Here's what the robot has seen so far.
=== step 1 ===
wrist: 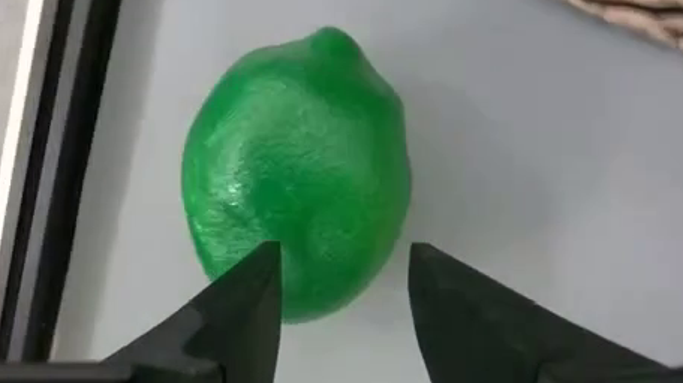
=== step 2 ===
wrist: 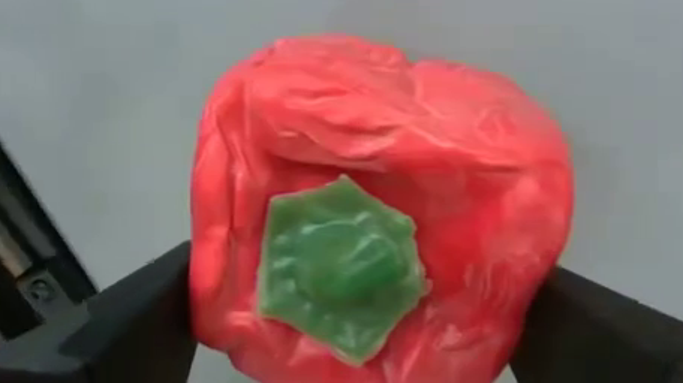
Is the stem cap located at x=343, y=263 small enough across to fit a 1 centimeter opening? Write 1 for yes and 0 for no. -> 0
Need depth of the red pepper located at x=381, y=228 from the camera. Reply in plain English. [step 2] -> Its depth is about 7.8 centimeters.
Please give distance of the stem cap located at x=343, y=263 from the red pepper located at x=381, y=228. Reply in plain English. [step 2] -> I get 0.8 centimeters.
